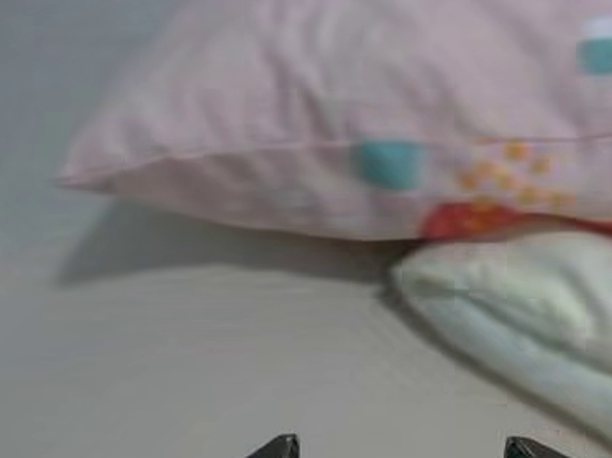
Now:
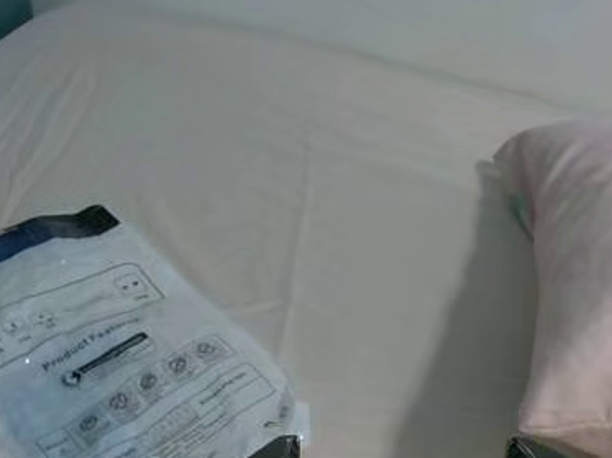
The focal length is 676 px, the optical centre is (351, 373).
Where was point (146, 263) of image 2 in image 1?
out of view
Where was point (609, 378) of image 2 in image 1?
[135, 122]
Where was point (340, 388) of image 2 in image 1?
[27, 228]
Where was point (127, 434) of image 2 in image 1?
out of view
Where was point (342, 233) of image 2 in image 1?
[69, 101]
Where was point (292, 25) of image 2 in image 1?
out of view
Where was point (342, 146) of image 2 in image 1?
[97, 29]
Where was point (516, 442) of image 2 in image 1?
on the gripper
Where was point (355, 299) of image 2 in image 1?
[64, 153]
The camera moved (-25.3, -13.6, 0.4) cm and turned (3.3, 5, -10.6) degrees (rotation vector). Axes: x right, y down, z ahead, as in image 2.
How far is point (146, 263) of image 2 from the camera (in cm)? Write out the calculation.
Match in image 1: out of view, so can't triangulate
Depth ~ 54.0 cm
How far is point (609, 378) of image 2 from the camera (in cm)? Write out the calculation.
Match in image 1: (135, 122)
Lens distortion: small
Without the rotation = (135, 122) rotated by (-3.3, -5, 10.6) degrees = (121, 118)
Disparity in x = 121 - 609 = -488 px
Pixels from centre = 121 - 351 = -230 px
Depth = (focal length * move right - pixels from centre * move ahead) / disparity = (676 * (-25.3) - (-230) * 0.4) / (-488) = (-17102.8 - (-92)) / (-488) = -17010.8 / (-488) = 34.9 cm
